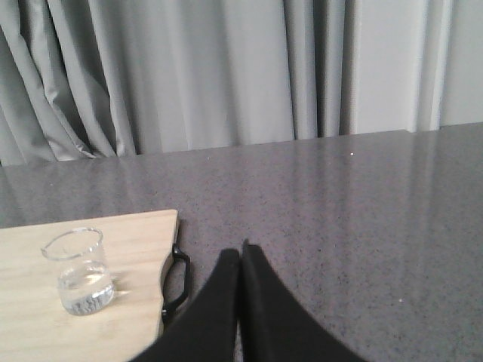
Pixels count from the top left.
- Is the black loop handle at x=168, y=311 leftward or rightward of the gripper?
- left
- Where is the black loop handle at x=168, y=311 vertically relative to where my hand is pointing, in the wrist camera image? No need to be exact.
- 16 cm down
- How far is the black loop handle at x=168, y=311 in front of your fingers, counting only the gripper's forward direction? No need to be exact.
- around 17 cm
